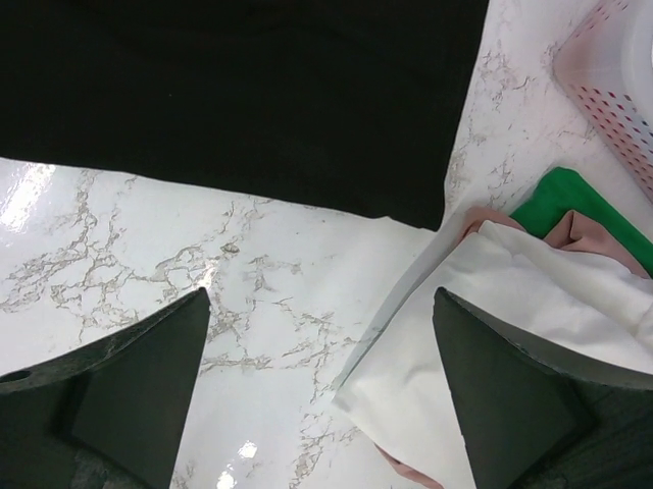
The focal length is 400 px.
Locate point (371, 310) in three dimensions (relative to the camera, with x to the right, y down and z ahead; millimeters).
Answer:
(38, 52, 322)

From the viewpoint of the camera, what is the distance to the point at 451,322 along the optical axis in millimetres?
128

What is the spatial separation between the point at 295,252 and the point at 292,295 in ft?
0.116

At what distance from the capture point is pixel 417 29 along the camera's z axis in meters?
0.260

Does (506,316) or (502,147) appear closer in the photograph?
(506,316)

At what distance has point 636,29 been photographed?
210 mm

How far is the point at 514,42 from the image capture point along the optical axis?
0.280 meters

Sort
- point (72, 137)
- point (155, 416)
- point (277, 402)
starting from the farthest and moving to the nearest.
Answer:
1. point (277, 402)
2. point (72, 137)
3. point (155, 416)

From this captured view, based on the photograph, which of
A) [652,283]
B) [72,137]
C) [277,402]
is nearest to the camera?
[72,137]

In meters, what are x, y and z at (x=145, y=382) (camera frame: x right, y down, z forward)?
(-0.044, 0.034, 0.097)

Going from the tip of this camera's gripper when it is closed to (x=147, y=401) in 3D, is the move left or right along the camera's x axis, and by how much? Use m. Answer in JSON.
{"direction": "left", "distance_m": 0.042}

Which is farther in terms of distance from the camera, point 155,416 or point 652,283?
point 652,283

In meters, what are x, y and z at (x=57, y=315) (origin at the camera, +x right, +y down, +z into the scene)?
(-0.188, 0.049, 0.278)

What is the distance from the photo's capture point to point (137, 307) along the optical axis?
0.941 feet

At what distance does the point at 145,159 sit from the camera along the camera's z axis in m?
0.249

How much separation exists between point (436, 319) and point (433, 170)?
6.77 inches

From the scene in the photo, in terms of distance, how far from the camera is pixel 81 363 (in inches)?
3.25

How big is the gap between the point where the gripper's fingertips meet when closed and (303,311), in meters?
0.166

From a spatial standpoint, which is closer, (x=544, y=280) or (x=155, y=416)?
(x=155, y=416)

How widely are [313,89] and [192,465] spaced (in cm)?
31.7

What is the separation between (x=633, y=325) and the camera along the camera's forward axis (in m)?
0.255

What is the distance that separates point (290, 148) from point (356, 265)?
0.102 metres

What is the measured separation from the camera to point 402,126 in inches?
11.04

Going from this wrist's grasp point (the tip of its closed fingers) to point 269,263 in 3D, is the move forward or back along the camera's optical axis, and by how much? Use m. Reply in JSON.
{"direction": "forward", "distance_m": 0.146}

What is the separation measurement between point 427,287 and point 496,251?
5.5 centimetres

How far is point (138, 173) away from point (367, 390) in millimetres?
225

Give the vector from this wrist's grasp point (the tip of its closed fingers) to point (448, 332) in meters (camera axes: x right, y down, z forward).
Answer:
(0.043, 0.008, -0.017)
